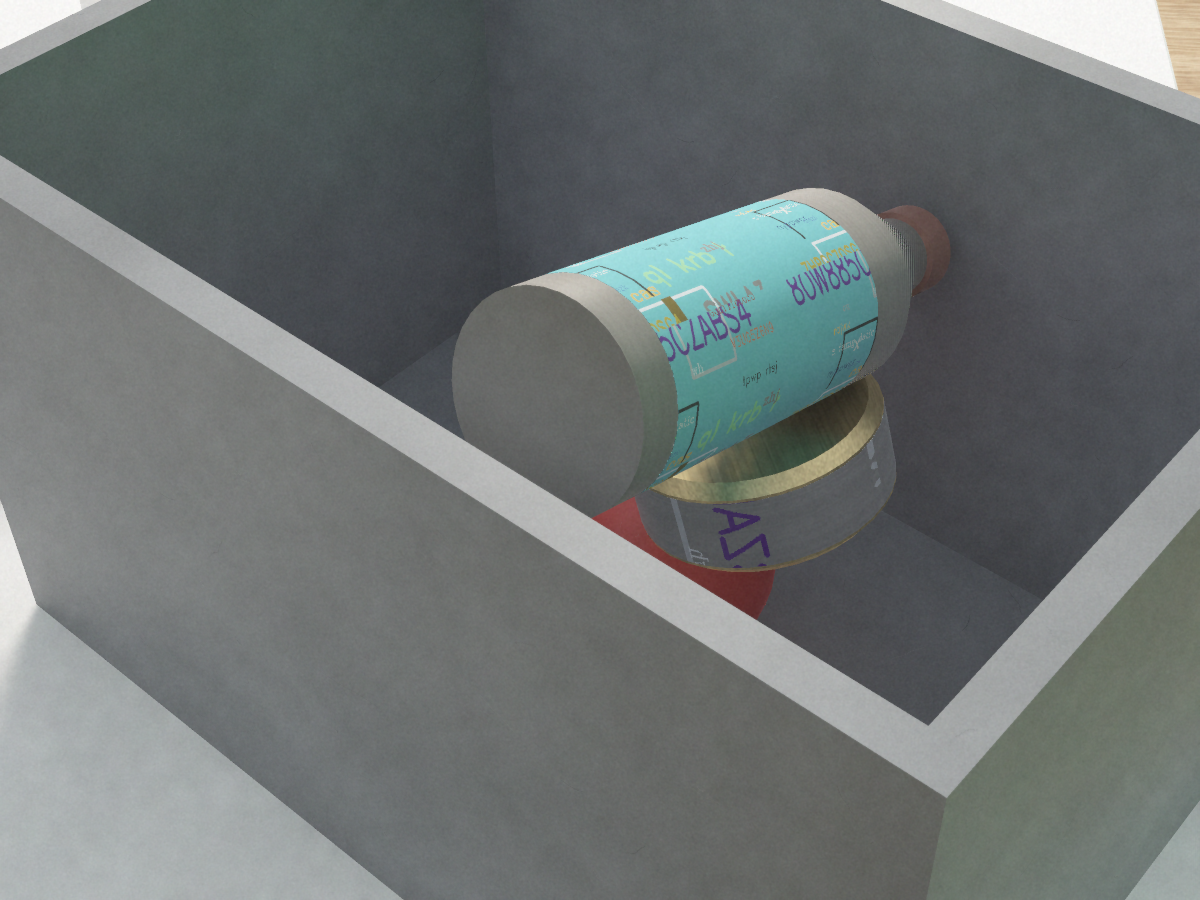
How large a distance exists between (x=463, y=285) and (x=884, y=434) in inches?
10.88

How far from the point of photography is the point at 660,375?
449mm

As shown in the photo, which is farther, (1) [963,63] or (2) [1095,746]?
(1) [963,63]

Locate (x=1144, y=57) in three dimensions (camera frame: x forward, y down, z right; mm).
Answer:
(962, -210, 291)

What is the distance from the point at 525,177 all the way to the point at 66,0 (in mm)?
407

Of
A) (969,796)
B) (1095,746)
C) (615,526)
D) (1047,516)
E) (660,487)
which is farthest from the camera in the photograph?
(1047,516)

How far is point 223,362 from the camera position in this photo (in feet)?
1.526

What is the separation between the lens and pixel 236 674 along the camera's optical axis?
0.583 meters

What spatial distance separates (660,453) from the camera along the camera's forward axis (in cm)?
45.6

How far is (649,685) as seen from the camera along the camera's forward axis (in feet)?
1.337

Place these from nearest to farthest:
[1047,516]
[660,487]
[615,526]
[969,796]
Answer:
[969,796], [660,487], [615,526], [1047,516]

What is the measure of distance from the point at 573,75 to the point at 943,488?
214 millimetres

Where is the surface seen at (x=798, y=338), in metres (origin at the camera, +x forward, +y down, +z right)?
(0.498, -0.031, 0.055)

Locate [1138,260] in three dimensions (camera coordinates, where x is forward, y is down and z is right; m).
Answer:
(0.564, -0.059, 0.169)

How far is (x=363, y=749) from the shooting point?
544mm

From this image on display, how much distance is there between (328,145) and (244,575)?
211 mm

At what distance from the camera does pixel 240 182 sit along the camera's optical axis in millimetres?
652

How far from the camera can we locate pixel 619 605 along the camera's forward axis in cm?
39.7

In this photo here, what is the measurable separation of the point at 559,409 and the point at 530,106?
11.65 inches

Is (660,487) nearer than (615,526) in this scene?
Yes

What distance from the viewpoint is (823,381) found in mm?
520

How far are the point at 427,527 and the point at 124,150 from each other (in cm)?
23.5
